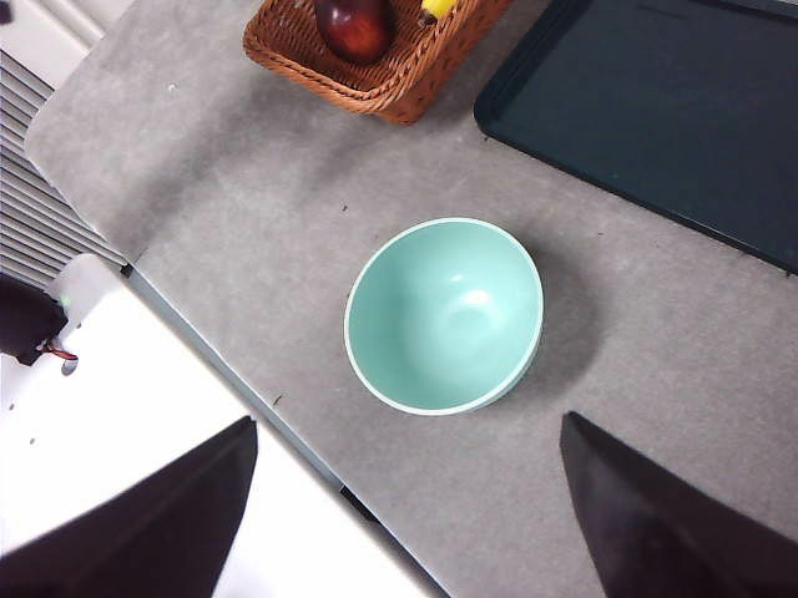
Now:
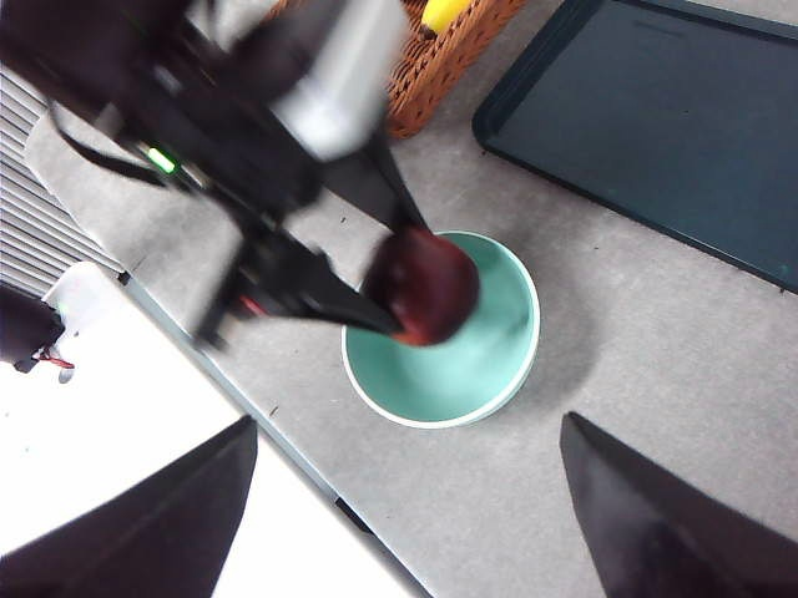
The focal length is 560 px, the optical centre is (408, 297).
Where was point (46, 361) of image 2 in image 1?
[49, 353]
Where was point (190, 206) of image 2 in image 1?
[190, 196]
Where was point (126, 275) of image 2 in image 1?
[129, 268]
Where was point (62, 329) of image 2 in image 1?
[65, 321]
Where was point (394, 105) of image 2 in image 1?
[395, 91]
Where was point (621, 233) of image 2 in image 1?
[625, 219]
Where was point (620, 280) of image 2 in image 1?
[624, 266]
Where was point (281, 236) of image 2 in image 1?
moved
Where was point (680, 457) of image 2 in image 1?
[685, 443]
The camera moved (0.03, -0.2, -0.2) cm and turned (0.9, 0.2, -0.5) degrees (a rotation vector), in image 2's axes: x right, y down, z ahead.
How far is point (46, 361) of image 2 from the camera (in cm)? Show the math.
Same point in image 1: (49, 353)
Lens distortion: small
With the camera's turn undone = (49, 353) rotated by (-0.9, -0.2, 0.5) degrees = (45, 359)
Shift in y = 359 - 361 = -2 px, too small to triangulate
Depth by eye ~ 50.6 cm
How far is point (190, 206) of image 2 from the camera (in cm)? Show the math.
Same point in image 1: (190, 196)
Lens distortion: small
With the camera's turn undone = (190, 196) rotated by (-0.9, -0.2, 0.5) degrees = (189, 203)
Shift in y = 203 - 206 = -3 px, too small to triangulate
Depth by eye ~ 52.2 cm
